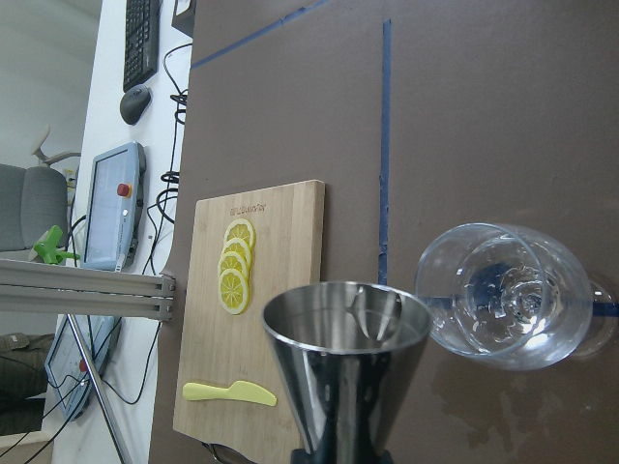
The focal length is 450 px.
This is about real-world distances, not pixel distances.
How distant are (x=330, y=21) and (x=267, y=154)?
190 millimetres

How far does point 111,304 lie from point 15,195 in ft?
5.662

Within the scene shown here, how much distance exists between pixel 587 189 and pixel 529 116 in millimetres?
84

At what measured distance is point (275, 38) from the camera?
0.653 meters

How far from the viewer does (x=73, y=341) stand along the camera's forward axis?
108.1 centimetres

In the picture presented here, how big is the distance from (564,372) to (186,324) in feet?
1.583

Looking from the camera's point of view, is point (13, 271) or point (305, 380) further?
point (13, 271)

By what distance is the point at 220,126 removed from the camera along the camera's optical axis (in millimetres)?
708

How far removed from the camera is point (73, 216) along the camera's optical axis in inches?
49.47

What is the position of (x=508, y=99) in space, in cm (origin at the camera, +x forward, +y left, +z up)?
(41.6, -18.3, 12.5)

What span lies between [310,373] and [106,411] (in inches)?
36.28

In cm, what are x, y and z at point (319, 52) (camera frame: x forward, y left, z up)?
(58.8, -1.3, 23.8)

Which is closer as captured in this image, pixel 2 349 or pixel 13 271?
pixel 13 271

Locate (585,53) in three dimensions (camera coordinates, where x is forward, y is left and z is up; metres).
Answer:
(0.378, -0.233, 0.153)

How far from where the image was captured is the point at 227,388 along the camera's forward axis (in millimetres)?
569

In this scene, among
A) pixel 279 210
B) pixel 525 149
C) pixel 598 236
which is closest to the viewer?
pixel 598 236

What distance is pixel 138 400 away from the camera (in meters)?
0.912

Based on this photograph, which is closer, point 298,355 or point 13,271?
point 298,355

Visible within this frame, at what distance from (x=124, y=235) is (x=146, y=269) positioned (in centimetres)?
10.2

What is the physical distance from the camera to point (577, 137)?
371mm

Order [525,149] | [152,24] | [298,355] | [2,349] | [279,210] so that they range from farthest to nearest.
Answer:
[2,349], [152,24], [279,210], [525,149], [298,355]

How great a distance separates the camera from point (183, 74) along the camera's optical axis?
0.985 meters

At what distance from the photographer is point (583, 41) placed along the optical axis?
0.380 metres
